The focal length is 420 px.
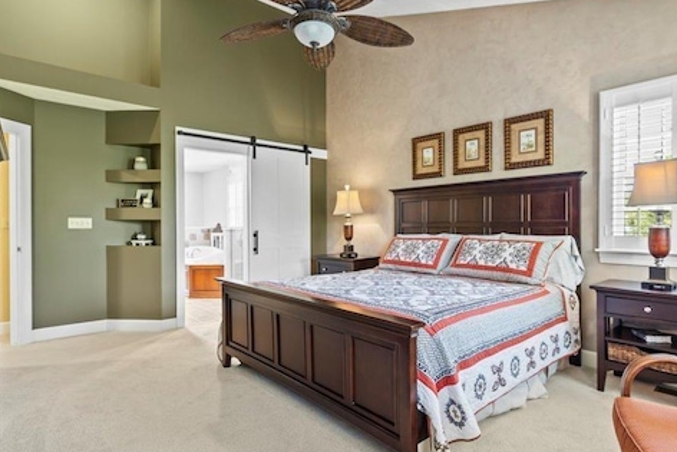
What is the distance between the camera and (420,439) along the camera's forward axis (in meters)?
1.93

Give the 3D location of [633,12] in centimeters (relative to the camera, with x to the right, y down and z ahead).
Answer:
(226, -163, 319)

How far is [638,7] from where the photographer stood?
3.16 m

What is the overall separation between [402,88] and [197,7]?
2526 mm

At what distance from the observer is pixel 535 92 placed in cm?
375

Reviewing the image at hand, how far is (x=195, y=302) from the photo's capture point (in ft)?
21.2

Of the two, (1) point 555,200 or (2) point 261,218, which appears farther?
(2) point 261,218

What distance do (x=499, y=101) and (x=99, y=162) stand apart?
4233mm

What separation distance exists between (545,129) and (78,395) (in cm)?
417

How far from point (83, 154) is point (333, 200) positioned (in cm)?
302

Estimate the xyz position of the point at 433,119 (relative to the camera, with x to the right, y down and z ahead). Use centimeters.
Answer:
(105, -116, 461)

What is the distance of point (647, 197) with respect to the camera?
9.05 feet

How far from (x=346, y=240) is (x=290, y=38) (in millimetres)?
2814

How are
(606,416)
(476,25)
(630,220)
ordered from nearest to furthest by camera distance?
(606,416)
(630,220)
(476,25)

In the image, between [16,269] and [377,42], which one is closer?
[377,42]

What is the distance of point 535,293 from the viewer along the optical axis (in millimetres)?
2889

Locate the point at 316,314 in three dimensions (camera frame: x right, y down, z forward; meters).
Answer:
(-0.13, 0.52, 2.49)

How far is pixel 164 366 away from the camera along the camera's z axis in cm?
350

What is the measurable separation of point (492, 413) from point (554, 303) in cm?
97

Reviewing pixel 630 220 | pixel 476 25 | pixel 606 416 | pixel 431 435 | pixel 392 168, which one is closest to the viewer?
pixel 431 435

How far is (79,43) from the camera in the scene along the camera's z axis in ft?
15.2

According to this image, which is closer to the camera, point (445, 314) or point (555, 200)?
point (445, 314)

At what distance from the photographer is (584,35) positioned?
3.45 metres
